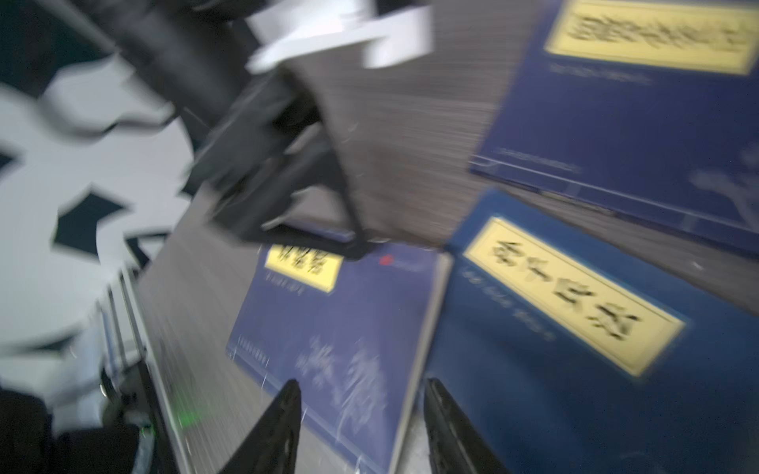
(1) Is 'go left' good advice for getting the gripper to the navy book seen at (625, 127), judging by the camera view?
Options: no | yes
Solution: no
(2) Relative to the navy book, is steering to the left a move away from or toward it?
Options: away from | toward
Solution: away from
